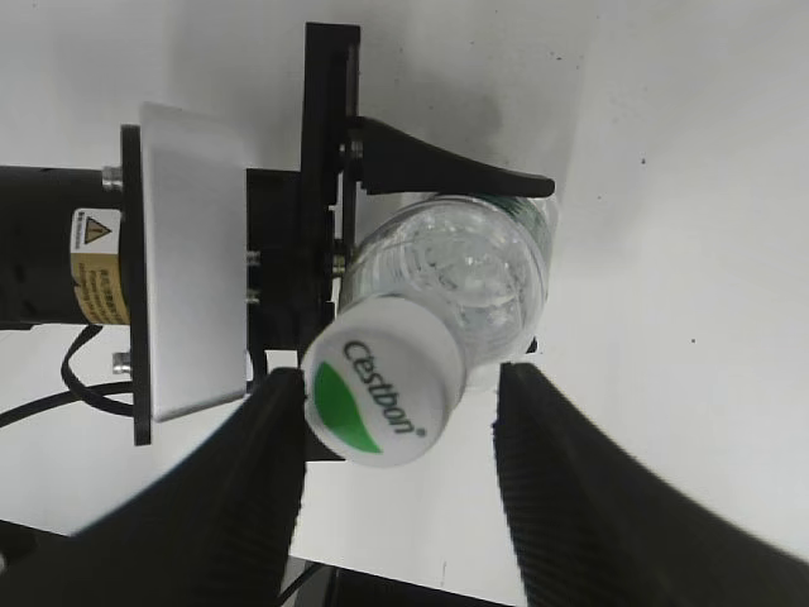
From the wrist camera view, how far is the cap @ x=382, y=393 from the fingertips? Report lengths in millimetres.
~8 mm
